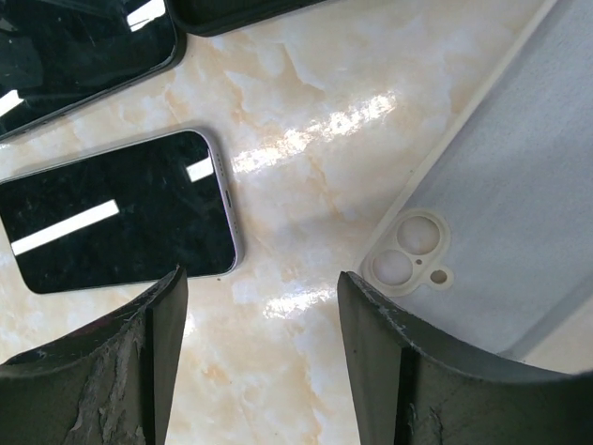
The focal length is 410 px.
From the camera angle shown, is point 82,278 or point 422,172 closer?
point 422,172

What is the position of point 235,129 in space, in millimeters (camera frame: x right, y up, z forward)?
(-27, 42, 181)

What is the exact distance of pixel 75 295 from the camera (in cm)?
23.8

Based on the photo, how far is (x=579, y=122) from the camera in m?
0.14

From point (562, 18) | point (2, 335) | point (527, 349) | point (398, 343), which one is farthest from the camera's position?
point (2, 335)

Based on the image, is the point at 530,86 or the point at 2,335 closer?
the point at 530,86

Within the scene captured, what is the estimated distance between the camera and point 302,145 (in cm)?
17.4

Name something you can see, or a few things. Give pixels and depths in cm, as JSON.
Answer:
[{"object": "pale grey case", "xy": [533, 176], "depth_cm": 15.2}]

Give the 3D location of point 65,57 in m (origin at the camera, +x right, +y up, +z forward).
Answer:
(-0.113, 0.080, 0.190)

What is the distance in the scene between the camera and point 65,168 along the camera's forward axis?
20.5 cm

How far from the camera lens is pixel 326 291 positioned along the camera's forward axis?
0.616ft

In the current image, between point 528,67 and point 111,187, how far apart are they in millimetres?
186

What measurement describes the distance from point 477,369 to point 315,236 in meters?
0.12

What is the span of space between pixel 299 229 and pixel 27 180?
15.4 centimetres

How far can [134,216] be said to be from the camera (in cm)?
20.0

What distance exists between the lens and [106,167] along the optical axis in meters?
0.20

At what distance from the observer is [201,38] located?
176 mm

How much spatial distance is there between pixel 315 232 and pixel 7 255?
0.21 metres
